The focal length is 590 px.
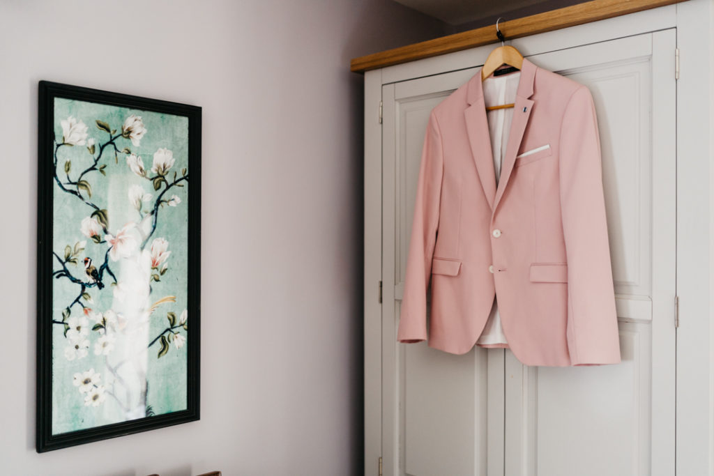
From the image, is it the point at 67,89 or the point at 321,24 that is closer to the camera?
the point at 67,89

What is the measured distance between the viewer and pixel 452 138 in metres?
1.98

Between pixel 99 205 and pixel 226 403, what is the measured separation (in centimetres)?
79

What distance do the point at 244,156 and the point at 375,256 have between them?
63cm

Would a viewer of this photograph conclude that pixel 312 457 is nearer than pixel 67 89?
No

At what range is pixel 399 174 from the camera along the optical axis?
222cm

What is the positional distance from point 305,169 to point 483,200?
2.41 feet

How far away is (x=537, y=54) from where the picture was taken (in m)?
1.87

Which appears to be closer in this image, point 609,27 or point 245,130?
point 609,27

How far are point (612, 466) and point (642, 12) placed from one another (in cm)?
130

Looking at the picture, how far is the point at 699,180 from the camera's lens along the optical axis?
61.2 inches

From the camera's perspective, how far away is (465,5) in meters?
2.70

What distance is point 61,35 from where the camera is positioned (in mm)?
1621

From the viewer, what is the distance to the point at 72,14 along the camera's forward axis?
1.64 metres

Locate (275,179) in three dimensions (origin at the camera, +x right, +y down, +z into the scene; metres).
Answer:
(-0.30, -0.22, 2.17)

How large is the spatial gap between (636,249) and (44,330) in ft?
5.41

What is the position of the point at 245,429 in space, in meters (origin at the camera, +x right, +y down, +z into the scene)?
(-0.39, 0.68, 2.07)

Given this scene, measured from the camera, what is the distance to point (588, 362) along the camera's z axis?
5.31 feet

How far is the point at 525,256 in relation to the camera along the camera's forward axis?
180 cm

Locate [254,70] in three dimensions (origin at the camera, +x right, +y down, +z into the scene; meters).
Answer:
(-0.37, -0.60, 2.10)

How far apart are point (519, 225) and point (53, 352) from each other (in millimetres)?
1390
